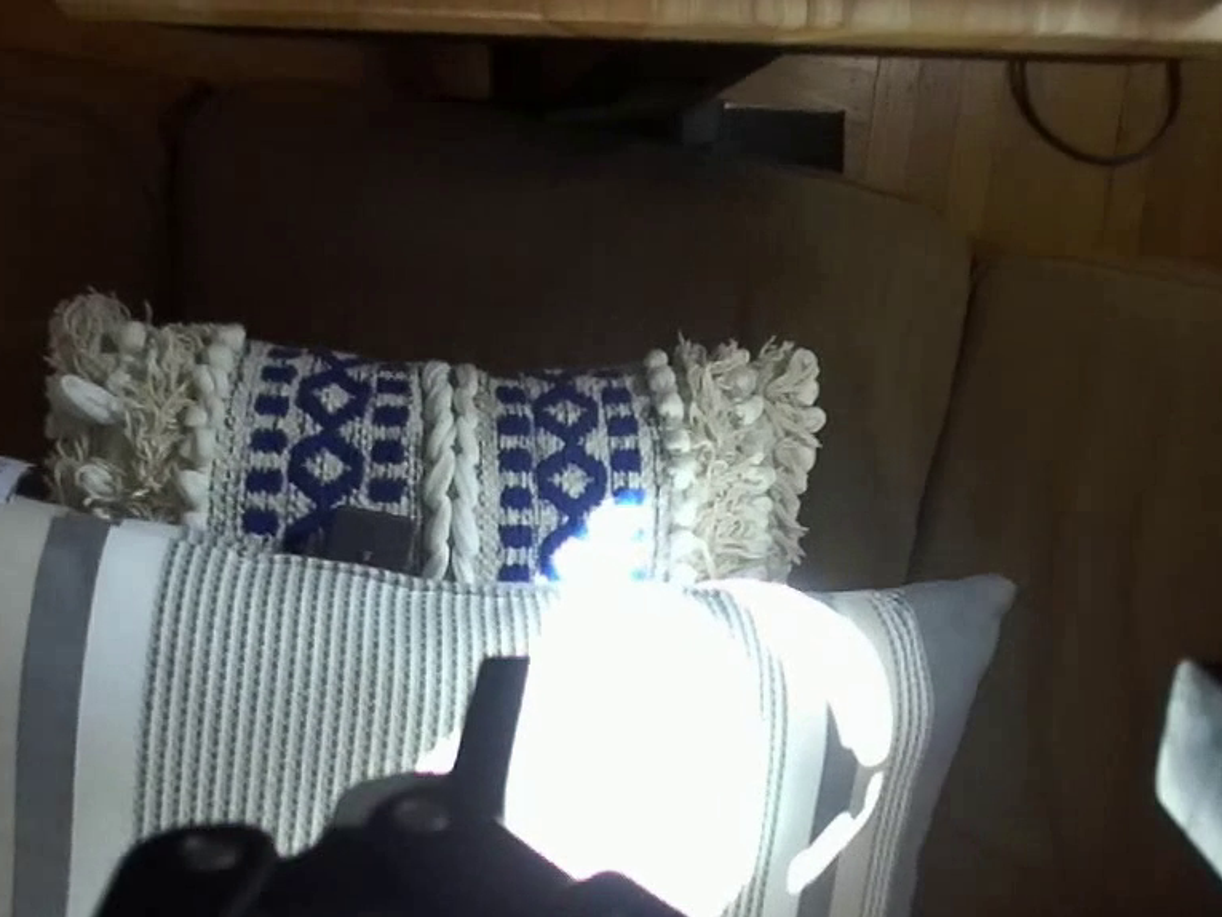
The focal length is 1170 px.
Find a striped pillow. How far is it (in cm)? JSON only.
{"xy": [39, 684], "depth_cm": 49.6}
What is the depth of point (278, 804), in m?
0.52
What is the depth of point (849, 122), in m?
1.26
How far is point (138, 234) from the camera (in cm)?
71.5
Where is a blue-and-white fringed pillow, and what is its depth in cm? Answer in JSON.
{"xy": [599, 473], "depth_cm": 68.2}
